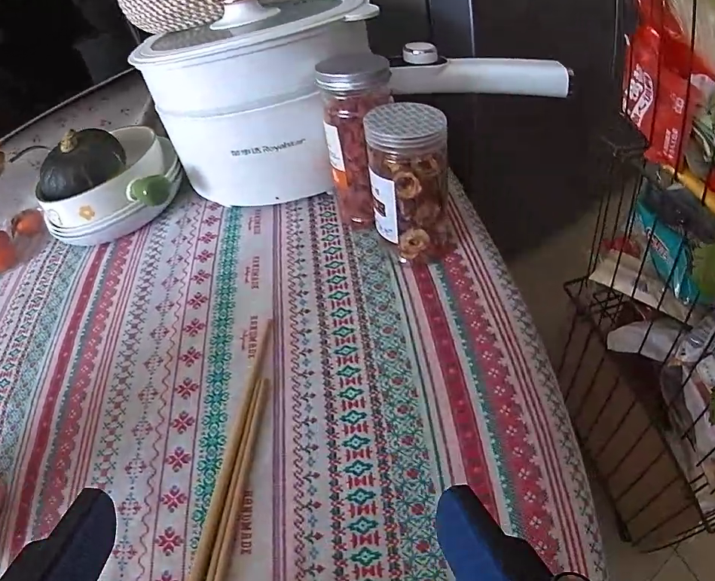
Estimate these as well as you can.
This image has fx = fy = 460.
what depth is the spot at (432, 468) at
Tell me briefly.
Close to 25.0 centimetres.
How far from the camera would you say the spot at (208, 197) is? Tell me briefly.
About 45.1 centimetres.
between the spot at (345, 453) and the spot at (468, 510) which is further from camera
Tell me briefly.
The spot at (345, 453) lies farther out.
distance from camera to the spot at (471, 411)? Tell me briefly.
Roughly 27.3 centimetres from the viewpoint.
Quick one: the spot at (395, 177) or the spot at (193, 454), which is farther out from the camera? Tell me briefly.
The spot at (395, 177), I'd say.
How far is the spot at (208, 197) located from the spot at (471, 411)? Tell me briefly.
approx 32.9 centimetres
what's the real distance the spot at (193, 454) to the spot at (395, 177)
Tell me briefly.
~23.0 centimetres
